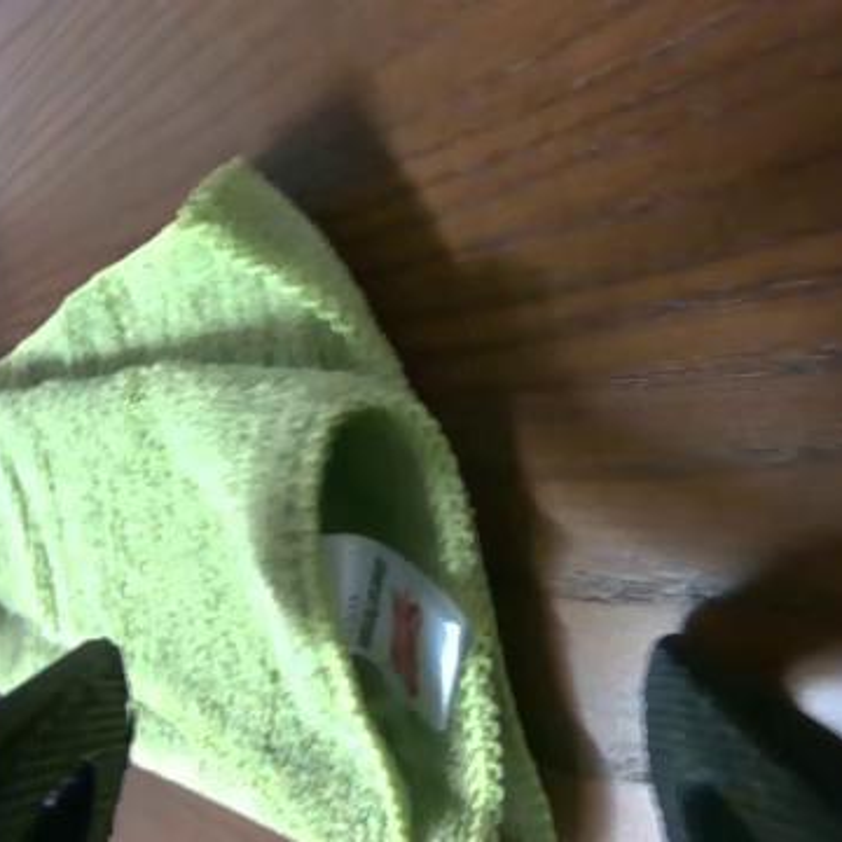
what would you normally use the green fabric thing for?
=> wiping and cleaning surfaces
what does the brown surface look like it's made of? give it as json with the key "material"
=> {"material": "wood"}
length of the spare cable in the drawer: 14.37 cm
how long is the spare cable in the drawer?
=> the spare cable in the drawer is 14.37 cm long.
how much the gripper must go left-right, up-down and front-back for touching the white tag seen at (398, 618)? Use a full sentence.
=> Using the gripper's own axes, the move from the fingertips to the white tag seen at (398, 618) is 0.3 cm right, 0.0 cm up and 1.5 cm forward.
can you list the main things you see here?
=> green cloth, white label, wooden surface, dark gripper fingers
